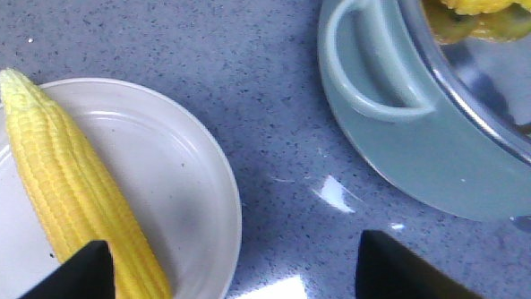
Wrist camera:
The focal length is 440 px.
Which side of the cob is its near side to the gripper, right or left, as the camera sees it?
right
Turning the picture 90 degrees anticlockwise into portrait, which half would hold the cob, the top or bottom?
bottom
For a person standing where the camera is and facing the same way, which hand, right or left, is farther from the white plate near (169, 166)?
right
Which way should a virtual pan shift the view, left or right, so that the white plate near (169, 166) drifts toward the edge?
right
